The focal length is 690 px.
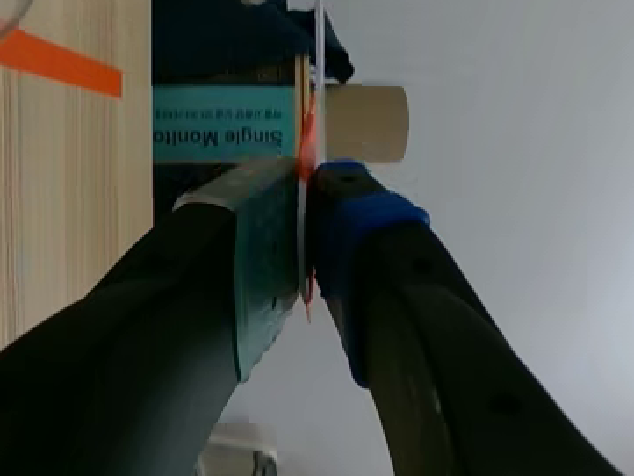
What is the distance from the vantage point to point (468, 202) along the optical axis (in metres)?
1.339

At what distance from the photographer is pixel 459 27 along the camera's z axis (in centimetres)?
103.9

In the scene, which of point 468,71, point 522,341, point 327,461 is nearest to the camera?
point 468,71

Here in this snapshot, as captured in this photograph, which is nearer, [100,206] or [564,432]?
[564,432]

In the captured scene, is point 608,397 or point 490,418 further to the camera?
point 608,397

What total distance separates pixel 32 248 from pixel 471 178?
1.032 meters

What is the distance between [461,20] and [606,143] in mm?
375

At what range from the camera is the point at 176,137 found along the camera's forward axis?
1.943 ft

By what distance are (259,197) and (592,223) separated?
136.4 centimetres

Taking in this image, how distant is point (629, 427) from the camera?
2.002m

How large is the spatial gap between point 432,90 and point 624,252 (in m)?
0.596

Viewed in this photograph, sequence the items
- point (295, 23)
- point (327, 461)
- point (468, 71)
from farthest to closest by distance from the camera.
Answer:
point (327, 461), point (468, 71), point (295, 23)

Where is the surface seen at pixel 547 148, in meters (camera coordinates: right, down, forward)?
(0.417, -0.161, 1.211)

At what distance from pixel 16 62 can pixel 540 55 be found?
909 millimetres

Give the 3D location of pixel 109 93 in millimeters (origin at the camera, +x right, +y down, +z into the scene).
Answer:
(-134, -94, 449)

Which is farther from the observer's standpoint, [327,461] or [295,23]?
[327,461]

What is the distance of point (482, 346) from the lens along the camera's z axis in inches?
2.93

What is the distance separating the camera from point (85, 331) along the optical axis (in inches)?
2.98

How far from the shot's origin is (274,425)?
2162 mm

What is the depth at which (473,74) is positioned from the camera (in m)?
1.103

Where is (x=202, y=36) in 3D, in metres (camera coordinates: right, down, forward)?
(-0.094, -0.167, 0.563)

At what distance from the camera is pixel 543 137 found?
119.3cm

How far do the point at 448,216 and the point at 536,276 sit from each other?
283 millimetres
